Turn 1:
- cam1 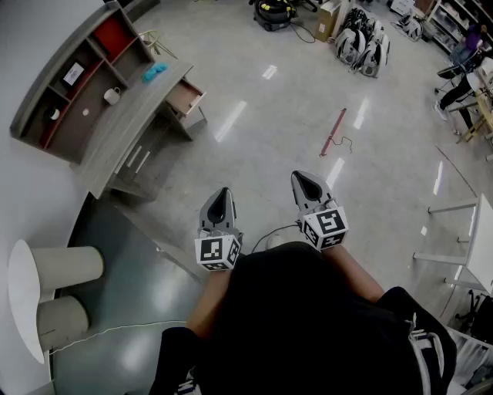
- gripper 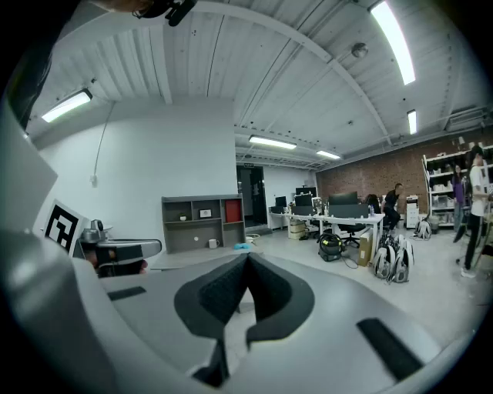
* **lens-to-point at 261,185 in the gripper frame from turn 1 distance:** 4.78 m
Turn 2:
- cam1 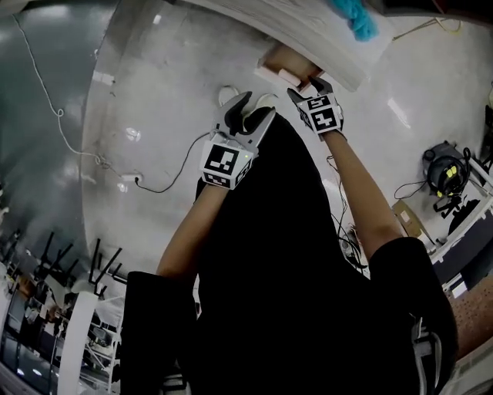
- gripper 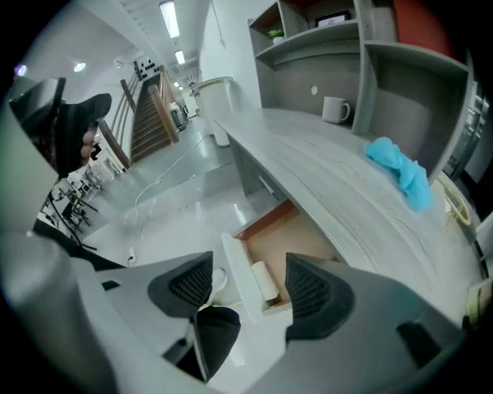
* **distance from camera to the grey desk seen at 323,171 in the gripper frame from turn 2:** 0.17 m
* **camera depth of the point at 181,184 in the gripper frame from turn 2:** 1.02 m
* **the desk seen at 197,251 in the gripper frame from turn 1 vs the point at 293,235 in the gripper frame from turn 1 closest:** The desk seen at 197,251 in the gripper frame from turn 1
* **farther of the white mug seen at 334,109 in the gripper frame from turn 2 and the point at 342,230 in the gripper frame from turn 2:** The white mug seen at 334,109 in the gripper frame from turn 2
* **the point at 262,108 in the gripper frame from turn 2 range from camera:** 0.67 m
